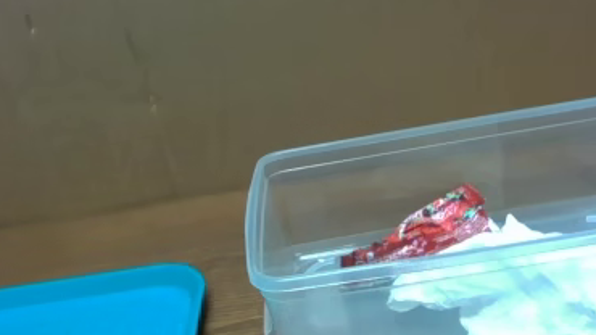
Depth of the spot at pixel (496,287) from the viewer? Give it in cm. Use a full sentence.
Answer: From the viewpoint of this photo, the spot at pixel (496,287) is 29.1 centimetres away.
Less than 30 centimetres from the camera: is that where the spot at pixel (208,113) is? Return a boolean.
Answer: false
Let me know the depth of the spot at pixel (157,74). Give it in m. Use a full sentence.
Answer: The spot at pixel (157,74) lies at roughly 0.583 metres from the camera.
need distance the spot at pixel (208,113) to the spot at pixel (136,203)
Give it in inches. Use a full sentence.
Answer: Measured in 3D, the distance from the spot at pixel (208,113) to the spot at pixel (136,203) is 6.0 inches.
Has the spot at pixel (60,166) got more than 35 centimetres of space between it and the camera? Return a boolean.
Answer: true
